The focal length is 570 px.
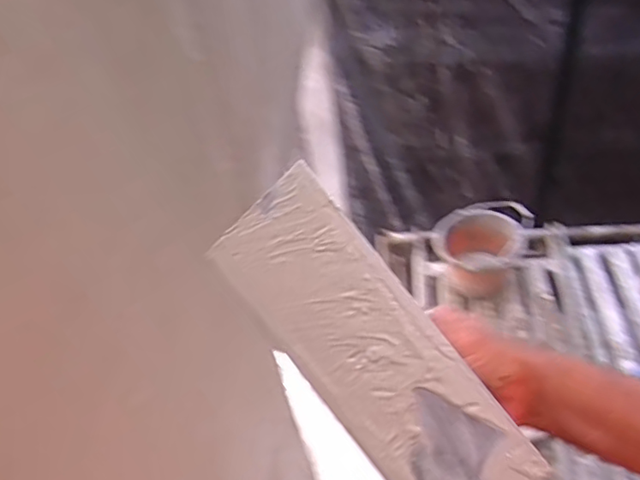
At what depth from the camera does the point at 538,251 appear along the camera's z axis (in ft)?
6.62

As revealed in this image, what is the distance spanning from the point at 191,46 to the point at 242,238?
0.43 m

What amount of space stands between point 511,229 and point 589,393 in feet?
5.00

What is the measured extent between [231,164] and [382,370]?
0.56 metres

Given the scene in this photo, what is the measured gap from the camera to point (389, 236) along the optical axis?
213.7cm

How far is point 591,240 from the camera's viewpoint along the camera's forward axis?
1981mm

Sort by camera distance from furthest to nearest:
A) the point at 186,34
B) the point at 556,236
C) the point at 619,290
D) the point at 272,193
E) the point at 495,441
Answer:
the point at 556,236
the point at 619,290
the point at 186,34
the point at 272,193
the point at 495,441

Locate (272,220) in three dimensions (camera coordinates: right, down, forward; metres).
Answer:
(-0.029, -0.011, 0.388)

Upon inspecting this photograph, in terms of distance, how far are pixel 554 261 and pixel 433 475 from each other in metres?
1.75

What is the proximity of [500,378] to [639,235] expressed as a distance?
1.89 m

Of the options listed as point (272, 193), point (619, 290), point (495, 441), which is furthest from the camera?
point (619, 290)

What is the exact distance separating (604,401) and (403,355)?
148 mm

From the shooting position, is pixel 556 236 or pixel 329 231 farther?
pixel 556 236

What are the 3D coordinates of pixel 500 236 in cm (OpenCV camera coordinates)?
(60.0, -1.3, 184.9)

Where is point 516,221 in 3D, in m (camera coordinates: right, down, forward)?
(0.636, -0.061, 1.798)

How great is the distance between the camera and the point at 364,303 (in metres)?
0.37

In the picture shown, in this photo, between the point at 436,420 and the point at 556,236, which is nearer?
the point at 436,420

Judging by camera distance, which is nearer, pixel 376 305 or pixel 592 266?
pixel 376 305

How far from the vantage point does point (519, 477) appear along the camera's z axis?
334mm

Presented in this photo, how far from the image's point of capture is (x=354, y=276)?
1.205ft

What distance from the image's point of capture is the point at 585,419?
368mm

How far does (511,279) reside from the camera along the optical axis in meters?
1.89

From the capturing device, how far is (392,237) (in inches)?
84.20
